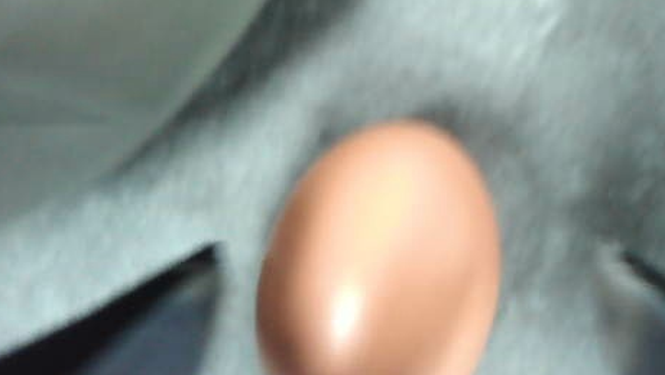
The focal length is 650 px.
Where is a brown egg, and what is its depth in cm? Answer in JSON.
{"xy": [376, 304], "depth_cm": 10.2}
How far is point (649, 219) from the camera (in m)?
0.135
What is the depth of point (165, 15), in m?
0.097
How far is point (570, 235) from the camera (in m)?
0.136
